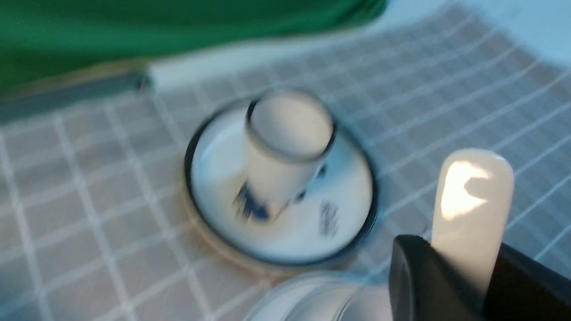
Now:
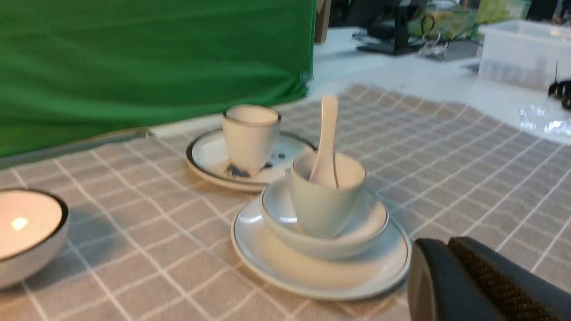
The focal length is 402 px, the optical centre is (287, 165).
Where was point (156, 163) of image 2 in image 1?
[141, 161]
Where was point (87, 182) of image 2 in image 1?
[33, 199]
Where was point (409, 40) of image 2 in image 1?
out of view
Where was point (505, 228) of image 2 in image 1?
out of view
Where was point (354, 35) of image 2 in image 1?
out of view
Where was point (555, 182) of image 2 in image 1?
out of view
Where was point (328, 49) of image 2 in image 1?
out of view
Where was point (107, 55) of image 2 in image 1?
out of view
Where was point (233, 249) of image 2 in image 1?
out of view
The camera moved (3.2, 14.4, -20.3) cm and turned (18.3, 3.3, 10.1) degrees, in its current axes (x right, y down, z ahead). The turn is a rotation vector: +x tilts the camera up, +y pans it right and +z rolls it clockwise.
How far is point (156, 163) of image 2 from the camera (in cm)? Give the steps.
Same point in image 1: (141, 161)
Lens distortion: small
With the camera's turn undone = (141, 161) rotated by (-18.3, -3.3, -10.1) degrees = (118, 325)
Shift in y = 325 - 163 = 162 px
Pixels from centre = 325 - 165 = 160 px
Depth = (focal length * move down - pixels from centre * move ahead) / shift = (402 * 14.4 - 160 * (-20.3)) / 162 = (5788.8 - (-3248)) / 162 = 9036.8 / 162 = 55.8 cm
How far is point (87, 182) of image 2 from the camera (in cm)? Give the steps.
Same point in image 1: (33, 199)
Lens distortion: small
With the camera's turn undone = (33, 199) rotated by (-18.3, -3.3, -10.1) degrees = (-6, 396)
Shift in y = 396 - 182 = 214 px
Pixels from centre = 396 - 165 = 231 px
Depth = (focal length * move down - pixels from centre * move ahead) / shift = (402 * 14.4 - 231 * (-20.3)) / 214 = (5788.8 - (-4689.3)) / 214 = 10478.1 / 214 = 49.0 cm
